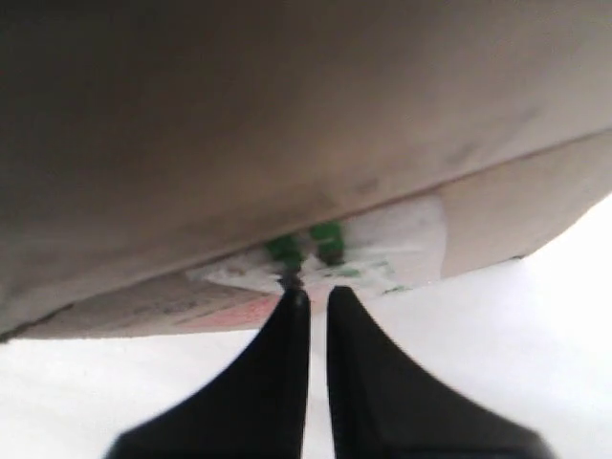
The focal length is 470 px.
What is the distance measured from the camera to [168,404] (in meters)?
0.26

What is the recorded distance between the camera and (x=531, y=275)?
233 mm

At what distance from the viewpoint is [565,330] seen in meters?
0.22

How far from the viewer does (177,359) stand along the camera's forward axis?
0.27 meters

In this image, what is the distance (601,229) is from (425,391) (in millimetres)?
204

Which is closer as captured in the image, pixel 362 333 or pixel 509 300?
pixel 362 333

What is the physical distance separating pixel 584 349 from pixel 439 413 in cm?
19.7

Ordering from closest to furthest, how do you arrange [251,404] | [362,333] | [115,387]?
[251,404]
[362,333]
[115,387]

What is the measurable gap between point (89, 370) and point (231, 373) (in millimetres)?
246

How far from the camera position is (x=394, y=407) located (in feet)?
0.21

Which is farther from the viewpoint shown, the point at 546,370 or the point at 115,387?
the point at 115,387

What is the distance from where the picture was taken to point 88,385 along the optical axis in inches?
10.96

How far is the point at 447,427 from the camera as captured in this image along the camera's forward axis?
0.187 feet

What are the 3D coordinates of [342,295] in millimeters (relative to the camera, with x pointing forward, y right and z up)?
(109, 9, -20)

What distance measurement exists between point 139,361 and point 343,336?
0.22 meters

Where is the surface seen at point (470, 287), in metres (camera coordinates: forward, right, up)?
(0.239, 0.084, -0.039)

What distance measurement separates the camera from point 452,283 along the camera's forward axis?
0.792 feet

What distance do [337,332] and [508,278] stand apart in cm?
16.7

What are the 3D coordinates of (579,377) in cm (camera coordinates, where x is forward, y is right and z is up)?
(21.8, 12.6, -7.6)

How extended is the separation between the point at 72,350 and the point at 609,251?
0.30m

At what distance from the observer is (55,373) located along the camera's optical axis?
287 mm

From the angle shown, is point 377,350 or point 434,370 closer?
point 377,350

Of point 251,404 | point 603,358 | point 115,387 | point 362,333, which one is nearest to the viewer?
point 251,404
